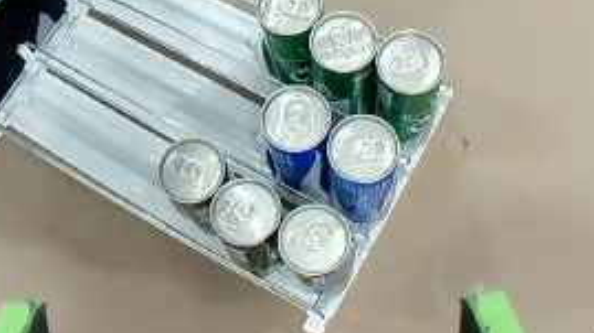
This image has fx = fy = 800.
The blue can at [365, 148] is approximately 47 millimetres in width.
